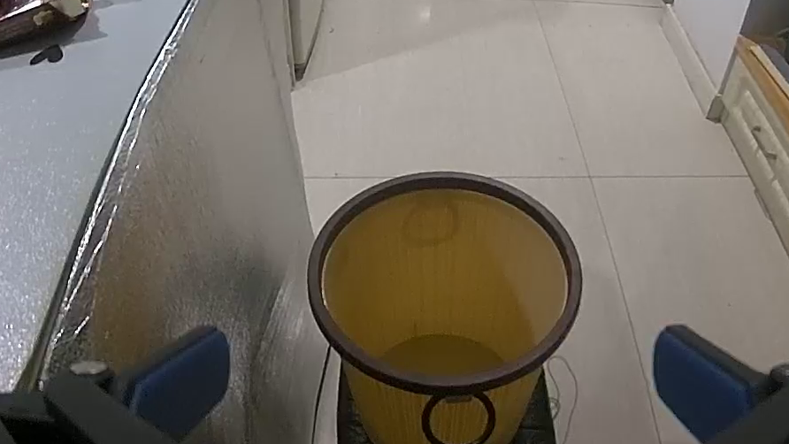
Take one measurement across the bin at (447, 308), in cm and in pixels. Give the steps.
True span ~ 23.3 cm
Opposite edges: (311, 251), (542, 372)
Span in the image = sqrt((542 - 311)**2 + (372 - 251)**2) = 261 px
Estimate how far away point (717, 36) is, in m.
1.561
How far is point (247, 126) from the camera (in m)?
0.620
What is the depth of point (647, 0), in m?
2.045
